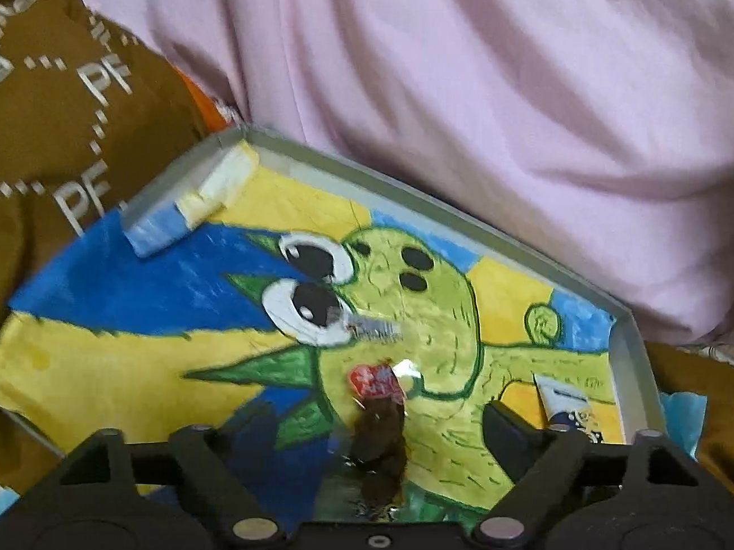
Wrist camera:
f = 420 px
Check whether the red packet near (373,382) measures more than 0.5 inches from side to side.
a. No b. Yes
b
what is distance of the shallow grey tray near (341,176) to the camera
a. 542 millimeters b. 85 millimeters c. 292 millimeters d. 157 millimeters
c
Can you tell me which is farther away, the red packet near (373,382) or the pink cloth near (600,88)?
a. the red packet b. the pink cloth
b
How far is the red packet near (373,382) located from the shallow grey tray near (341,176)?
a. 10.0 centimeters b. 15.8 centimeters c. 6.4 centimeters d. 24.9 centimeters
b
